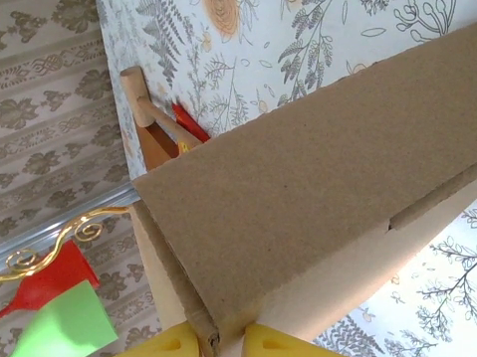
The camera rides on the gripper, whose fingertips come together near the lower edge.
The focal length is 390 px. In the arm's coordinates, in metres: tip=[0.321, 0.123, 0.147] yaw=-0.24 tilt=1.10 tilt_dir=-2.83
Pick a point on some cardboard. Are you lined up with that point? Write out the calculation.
Cardboard: pixel (277, 226)
Where the gripper would land if lowered vertically: (312, 288)
Offset right in the picture ≈ -0.011 m
Offset up in the picture ≈ 0.020 m
Picture right, in the arm's axes = (cos(yaw), sin(yaw)) = (cos(-0.24), sin(-0.24)) = (0.971, -0.238)
Picture up, in the arm's axes = (-sin(yaw), cos(yaw)) = (0.238, 0.971)
Move = offset right * picture right + offset up * picture up = -0.011 * (0.971, -0.238) + 0.020 * (0.238, 0.971) = (-0.006, 0.022) m
Target = tip + move = (0.321, 0.123) + (-0.006, 0.022) = (0.315, 0.145) m
Length of the move = sqrt((-0.006)^2 + 0.022^2) = 0.023 m
Lined up (within 0.02 m)? 0.023 >= 0.02, so no
